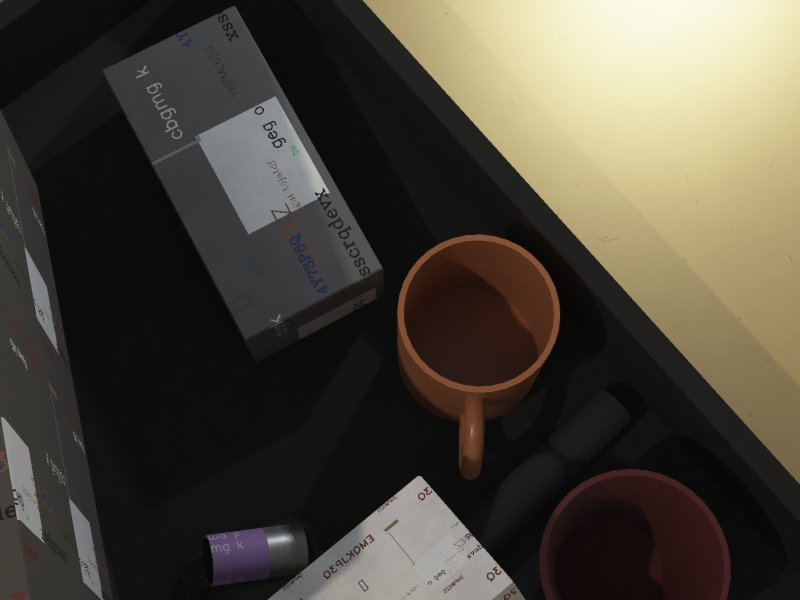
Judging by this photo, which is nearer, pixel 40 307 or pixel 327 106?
pixel 40 307

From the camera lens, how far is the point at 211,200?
2.268 ft

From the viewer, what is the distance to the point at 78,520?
57.6 centimetres

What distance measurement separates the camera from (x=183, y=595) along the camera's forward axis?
0.696 m

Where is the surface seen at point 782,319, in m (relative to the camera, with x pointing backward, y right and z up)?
(-0.737, 0.216, -0.011)

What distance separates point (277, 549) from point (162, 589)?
77 millimetres

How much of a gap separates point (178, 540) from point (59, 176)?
0.221 meters

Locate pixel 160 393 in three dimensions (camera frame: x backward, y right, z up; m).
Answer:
(-0.723, -0.133, -0.052)

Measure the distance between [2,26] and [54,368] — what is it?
20.5 cm

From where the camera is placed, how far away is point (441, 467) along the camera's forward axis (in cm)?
71.3

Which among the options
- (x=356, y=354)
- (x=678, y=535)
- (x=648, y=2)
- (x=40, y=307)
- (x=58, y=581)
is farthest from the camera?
(x=648, y=2)

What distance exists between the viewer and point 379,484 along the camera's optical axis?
711 mm

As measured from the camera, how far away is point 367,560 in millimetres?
584

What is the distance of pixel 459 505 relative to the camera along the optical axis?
0.708m

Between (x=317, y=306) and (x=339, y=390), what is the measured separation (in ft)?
0.203

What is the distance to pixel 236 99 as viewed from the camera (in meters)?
0.705

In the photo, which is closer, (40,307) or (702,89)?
(40,307)
